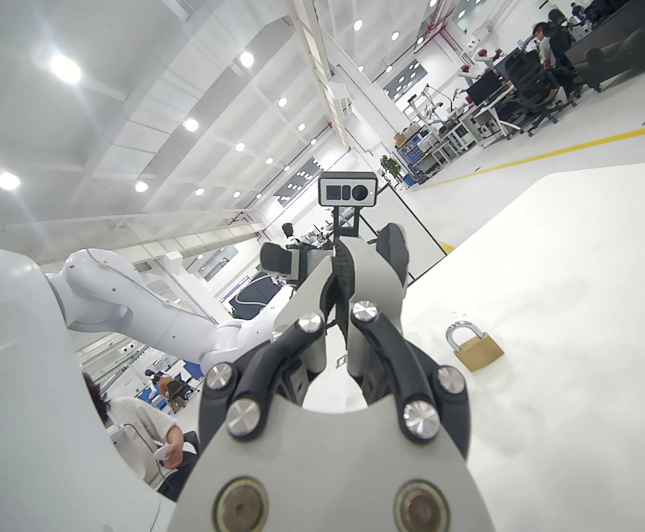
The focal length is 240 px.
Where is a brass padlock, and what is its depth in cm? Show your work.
Position in the image: (475, 353)
Edge pixels: (457, 356), (485, 332)
Apparent span = √((485 - 457)² + (356 - 332)²) = 37 px
True span ≈ 4.3 cm
Depth = focal length × true span / apparent span = 240 × 4.3 / 37 = 27.9 cm
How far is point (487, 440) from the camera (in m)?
0.210
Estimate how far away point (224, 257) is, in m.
6.054
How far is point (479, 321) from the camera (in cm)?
34.3
